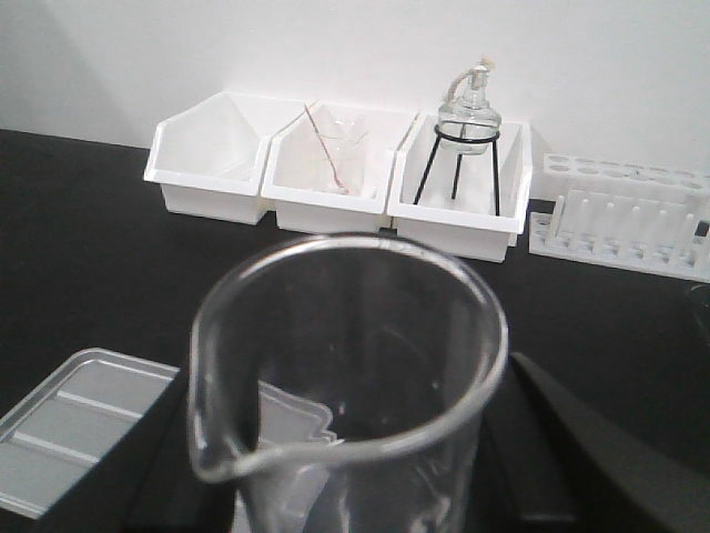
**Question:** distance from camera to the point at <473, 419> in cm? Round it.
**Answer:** 8

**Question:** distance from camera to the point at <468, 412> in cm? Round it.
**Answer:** 8

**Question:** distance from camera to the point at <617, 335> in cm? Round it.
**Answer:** 55

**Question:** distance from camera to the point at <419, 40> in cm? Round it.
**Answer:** 76

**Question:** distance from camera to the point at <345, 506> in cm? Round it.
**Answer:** 8

